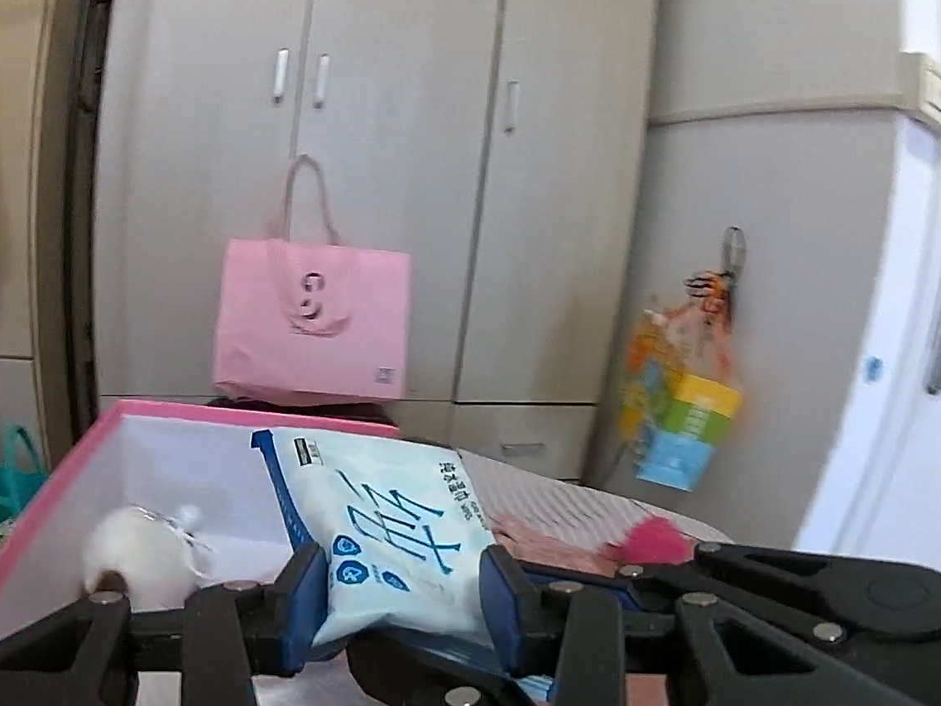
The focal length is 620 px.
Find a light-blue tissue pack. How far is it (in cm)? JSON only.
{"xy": [395, 516], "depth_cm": 16.9}
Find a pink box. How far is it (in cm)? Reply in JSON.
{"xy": [160, 455], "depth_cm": 43.2}
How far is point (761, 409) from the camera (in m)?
0.831
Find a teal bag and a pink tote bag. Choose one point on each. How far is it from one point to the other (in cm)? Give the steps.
Teal bag: pixel (0, 497), depth ≈ 94.1 cm
Pink tote bag: pixel (312, 321), depth ≈ 100.6 cm
Difference across the image ≈ 64.9 cm
Depth difference = 100.6 − 94.1 = 6.5 cm
Total distance = √(difference across the image² + depth difference²) = √(64.9² + 6.5²) = 65.2 cm
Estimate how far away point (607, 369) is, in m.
1.319
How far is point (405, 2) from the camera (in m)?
0.932
